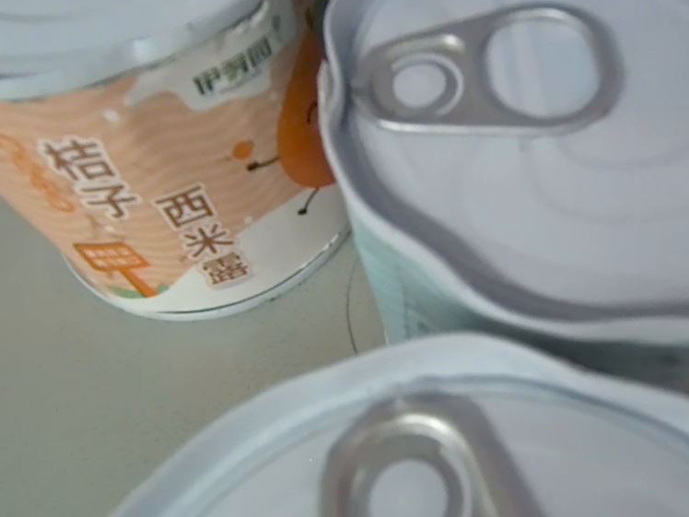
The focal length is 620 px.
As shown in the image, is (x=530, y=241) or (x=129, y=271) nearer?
(x=530, y=241)

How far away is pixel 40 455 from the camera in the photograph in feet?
0.436

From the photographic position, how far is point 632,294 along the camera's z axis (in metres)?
0.059

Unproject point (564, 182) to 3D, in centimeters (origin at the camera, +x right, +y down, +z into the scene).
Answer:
(2.5, -0.8, 6.8)

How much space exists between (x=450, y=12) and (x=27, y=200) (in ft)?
0.244

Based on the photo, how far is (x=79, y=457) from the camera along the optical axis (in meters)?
0.131

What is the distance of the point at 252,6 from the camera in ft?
0.311

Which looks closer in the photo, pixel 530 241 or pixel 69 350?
pixel 530 241

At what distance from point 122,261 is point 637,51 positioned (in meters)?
0.095

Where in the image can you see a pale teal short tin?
[615,144]

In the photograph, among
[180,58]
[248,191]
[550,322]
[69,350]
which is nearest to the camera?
[550,322]

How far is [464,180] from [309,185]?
5.7 cm

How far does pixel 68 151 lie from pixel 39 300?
0.207ft

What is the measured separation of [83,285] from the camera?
5.97 inches

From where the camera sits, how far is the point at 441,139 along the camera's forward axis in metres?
0.075

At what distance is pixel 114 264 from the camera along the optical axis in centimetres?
12.6

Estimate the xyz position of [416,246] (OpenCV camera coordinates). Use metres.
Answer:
(0.008, -0.001, 0.066)

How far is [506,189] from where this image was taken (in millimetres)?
70
